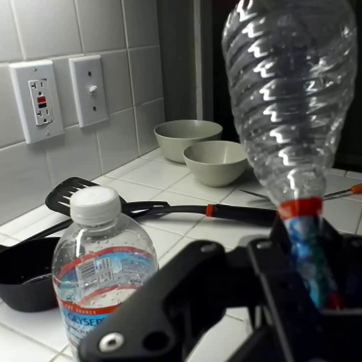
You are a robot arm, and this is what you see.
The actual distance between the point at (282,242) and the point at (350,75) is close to 7.0 cm.
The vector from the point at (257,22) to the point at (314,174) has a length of 6.2 cm.
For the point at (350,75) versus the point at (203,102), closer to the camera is the point at (350,75).
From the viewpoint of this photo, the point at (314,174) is 13.4 cm away.
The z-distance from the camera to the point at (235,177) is 70.0 cm.
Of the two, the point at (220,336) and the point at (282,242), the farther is the point at (220,336).
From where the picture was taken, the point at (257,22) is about 13.8 cm away.
